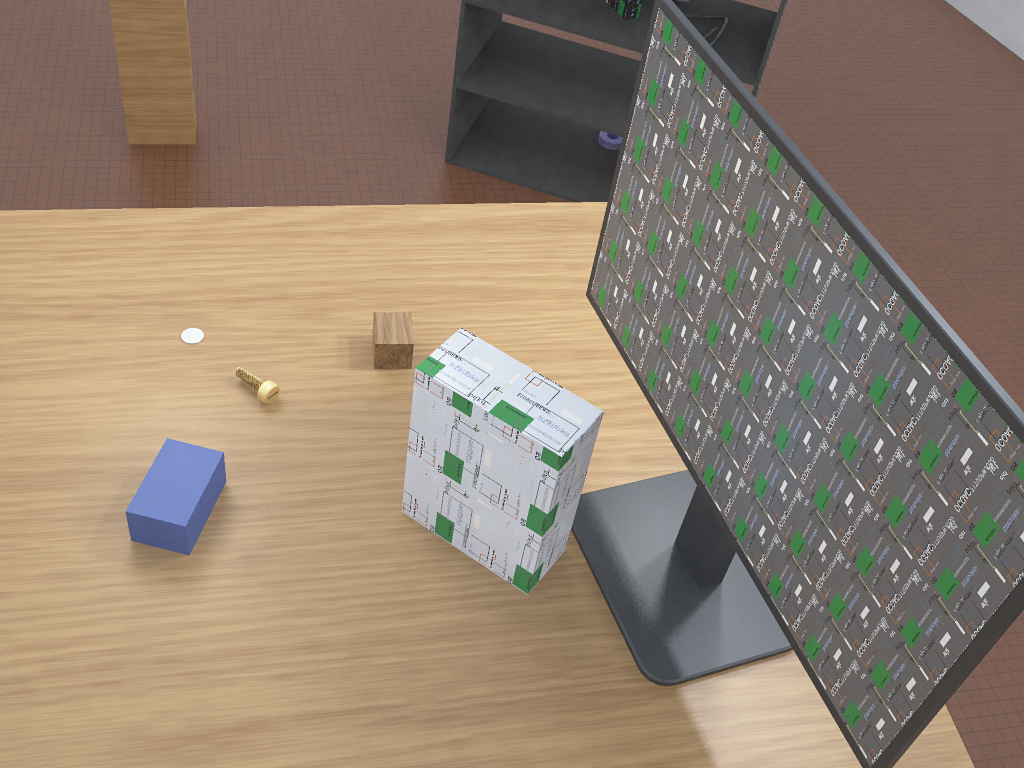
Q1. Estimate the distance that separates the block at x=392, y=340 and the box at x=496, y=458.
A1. about 0.295 meters

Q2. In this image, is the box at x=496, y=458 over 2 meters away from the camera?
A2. no

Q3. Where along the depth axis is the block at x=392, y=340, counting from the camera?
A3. about 1.241 meters

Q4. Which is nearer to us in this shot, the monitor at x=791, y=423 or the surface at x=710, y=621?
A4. the monitor at x=791, y=423

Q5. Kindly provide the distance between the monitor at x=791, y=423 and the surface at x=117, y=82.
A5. about 2.392 meters

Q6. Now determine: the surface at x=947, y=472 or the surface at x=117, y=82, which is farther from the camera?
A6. the surface at x=117, y=82

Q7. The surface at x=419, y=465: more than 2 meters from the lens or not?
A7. no

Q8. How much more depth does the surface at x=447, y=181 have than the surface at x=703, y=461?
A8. about 1.687 meters

